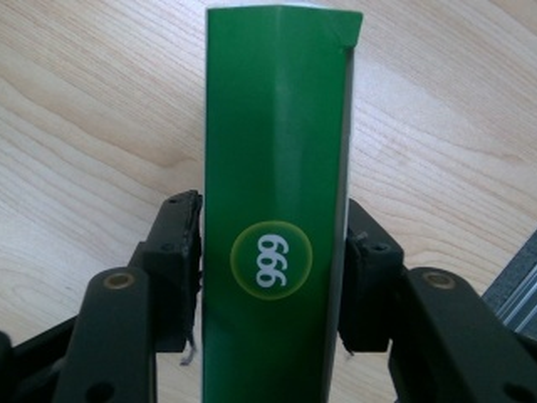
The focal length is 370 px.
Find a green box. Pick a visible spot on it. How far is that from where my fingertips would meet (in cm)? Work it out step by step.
Where the fingertips would meet: at (256, 222), depth ~ 11.2 cm
Green box: at (281, 46), depth ~ 7.1 cm
Ahead = object depth - fingertip depth = 7.1 - 11.2 = -4.1 cm
Right of the fingertips ~ 0.2 cm
Down from the fingertips ~ -3.7 cm
Distance = sqrt(ahead**2 + right**2 + down**2) = sqrt((-4.1)**2 + 0.2**2 + (-3.7)**2) = 5.5 cm
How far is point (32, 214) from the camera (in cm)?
21.9
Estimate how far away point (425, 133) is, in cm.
20.5
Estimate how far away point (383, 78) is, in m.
0.199
